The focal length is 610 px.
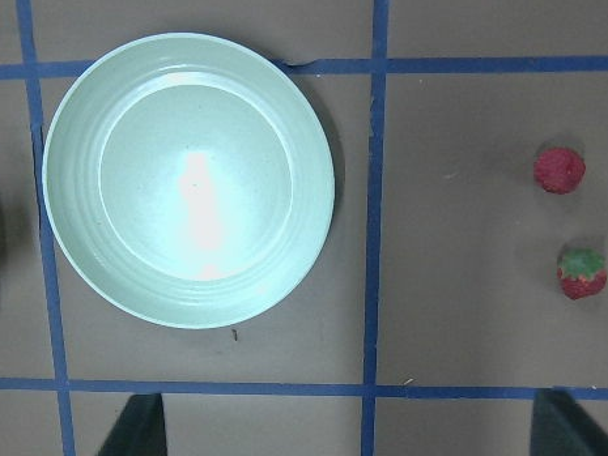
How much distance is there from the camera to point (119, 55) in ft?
1.292

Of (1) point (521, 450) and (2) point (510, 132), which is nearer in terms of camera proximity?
(2) point (510, 132)

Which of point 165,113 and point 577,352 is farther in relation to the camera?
point 577,352

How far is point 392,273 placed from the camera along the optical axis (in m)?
0.439

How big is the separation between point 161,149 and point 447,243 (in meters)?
0.210

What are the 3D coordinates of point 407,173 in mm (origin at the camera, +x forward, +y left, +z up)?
(425, -71, 38)

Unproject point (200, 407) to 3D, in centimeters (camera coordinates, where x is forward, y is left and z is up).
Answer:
(46.8, 8.0, -13.9)

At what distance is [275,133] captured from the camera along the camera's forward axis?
415mm

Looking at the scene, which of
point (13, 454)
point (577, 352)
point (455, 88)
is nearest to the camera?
point (455, 88)

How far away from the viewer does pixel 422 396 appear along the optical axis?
45.8 cm

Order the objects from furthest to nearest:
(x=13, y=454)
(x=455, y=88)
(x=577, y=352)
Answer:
(x=13, y=454) > (x=577, y=352) > (x=455, y=88)

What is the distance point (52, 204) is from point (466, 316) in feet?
0.987

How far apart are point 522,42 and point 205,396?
13.32 inches

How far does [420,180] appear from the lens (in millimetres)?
425

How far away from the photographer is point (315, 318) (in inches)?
17.68

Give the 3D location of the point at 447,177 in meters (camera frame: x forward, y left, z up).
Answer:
(0.424, -0.099, 0.035)

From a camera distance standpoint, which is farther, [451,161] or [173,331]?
[173,331]

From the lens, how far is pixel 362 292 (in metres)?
0.443

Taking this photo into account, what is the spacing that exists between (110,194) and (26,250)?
0.082 metres

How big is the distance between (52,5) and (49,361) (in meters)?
0.258

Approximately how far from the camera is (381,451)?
0.469m

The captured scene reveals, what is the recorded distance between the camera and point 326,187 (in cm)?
41.0

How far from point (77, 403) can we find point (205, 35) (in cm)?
29.4
